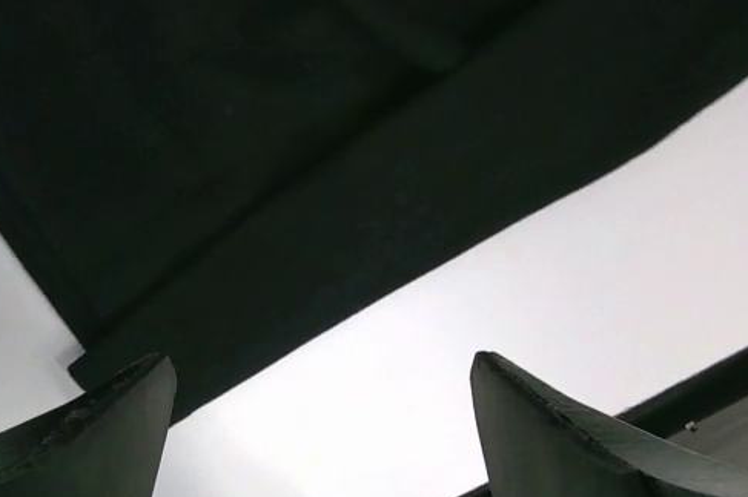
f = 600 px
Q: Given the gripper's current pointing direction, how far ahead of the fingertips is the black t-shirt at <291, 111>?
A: about 0.083 m
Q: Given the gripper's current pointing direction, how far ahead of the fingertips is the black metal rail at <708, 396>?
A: about 0.079 m
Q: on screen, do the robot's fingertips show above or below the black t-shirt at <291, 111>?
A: below
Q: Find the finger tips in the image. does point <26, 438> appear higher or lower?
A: lower
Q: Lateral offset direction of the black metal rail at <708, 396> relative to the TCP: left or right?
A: right
